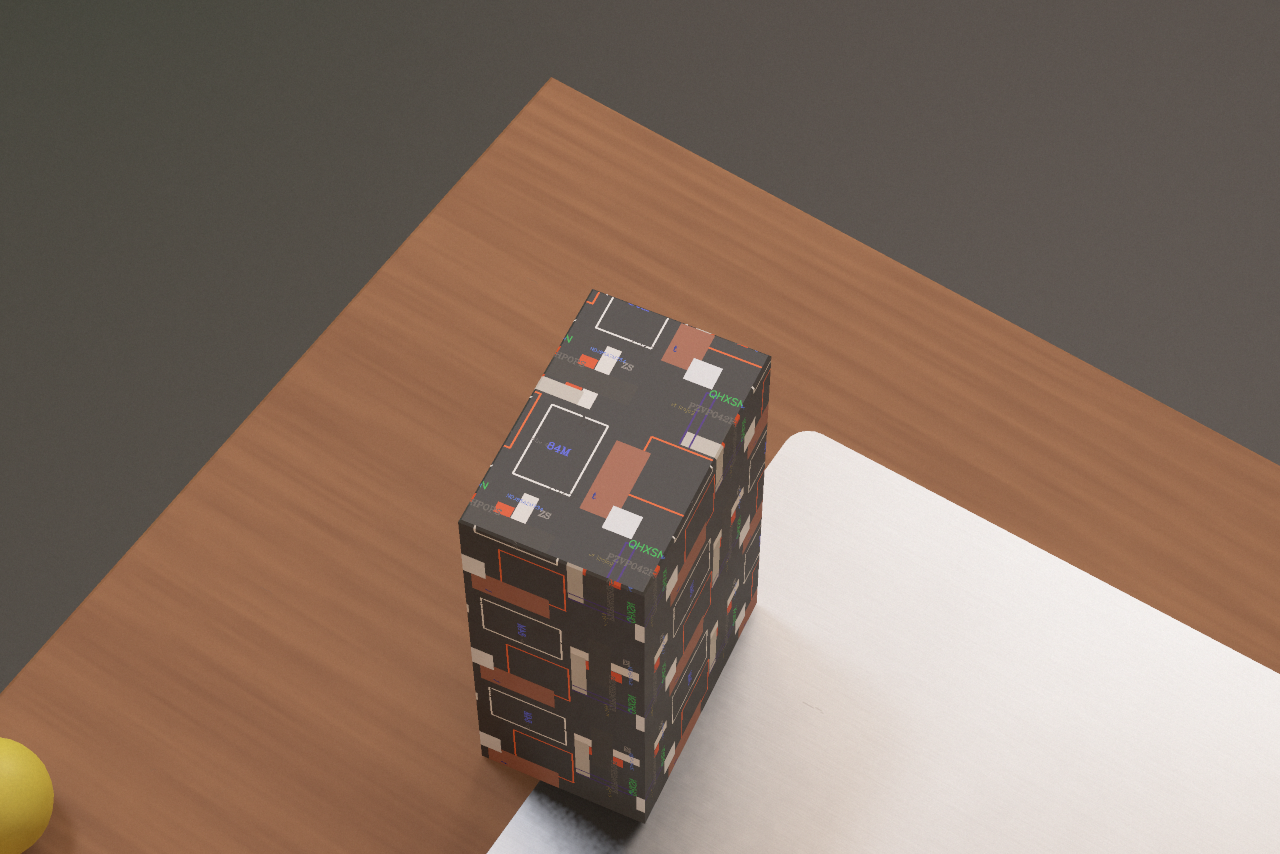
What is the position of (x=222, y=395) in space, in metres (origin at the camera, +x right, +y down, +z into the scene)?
(-0.264, -0.020, 1.931)

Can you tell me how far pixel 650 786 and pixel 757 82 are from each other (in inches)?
42.47

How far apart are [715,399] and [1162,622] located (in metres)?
0.232

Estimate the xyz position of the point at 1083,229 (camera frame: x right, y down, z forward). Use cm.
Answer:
(29.0, -12.9, 199.9)

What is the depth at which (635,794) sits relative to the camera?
1051mm

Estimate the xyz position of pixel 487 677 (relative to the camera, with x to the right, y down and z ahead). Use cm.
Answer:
(-5.1, 8.4, 102.8)

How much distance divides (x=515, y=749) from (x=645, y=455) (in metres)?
0.155

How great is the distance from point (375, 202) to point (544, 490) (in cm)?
108.3

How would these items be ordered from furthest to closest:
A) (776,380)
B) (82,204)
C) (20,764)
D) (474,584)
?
1. (82,204)
2. (776,380)
3. (20,764)
4. (474,584)

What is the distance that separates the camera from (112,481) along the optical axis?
189.6 centimetres

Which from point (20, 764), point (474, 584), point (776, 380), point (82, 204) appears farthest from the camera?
point (82, 204)

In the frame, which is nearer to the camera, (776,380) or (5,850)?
(5,850)

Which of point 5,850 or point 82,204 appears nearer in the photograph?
point 5,850

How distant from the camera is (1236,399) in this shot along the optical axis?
6.322ft

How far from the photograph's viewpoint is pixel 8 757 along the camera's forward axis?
103.9 cm

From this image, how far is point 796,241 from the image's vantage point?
1205 mm

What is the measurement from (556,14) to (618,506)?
3.912ft

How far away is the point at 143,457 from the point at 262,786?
0.854 metres

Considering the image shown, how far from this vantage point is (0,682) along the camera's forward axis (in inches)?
71.66

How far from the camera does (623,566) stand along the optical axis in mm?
937

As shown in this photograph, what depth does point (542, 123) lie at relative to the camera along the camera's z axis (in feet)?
4.060

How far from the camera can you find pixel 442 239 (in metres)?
1.206
